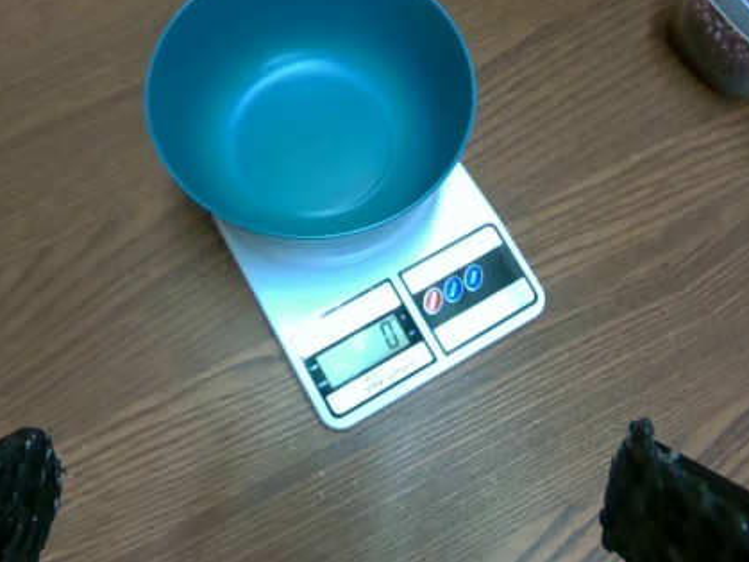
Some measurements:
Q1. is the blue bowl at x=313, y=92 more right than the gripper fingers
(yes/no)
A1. No.

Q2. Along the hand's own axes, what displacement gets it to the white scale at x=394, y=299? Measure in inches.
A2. Right 1.2in, then down 4.0in, then forward 8.9in.

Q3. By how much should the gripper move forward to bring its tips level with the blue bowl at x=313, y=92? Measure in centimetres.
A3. Approx. 29.8cm.

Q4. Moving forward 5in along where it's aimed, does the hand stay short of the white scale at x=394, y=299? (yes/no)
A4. Yes.

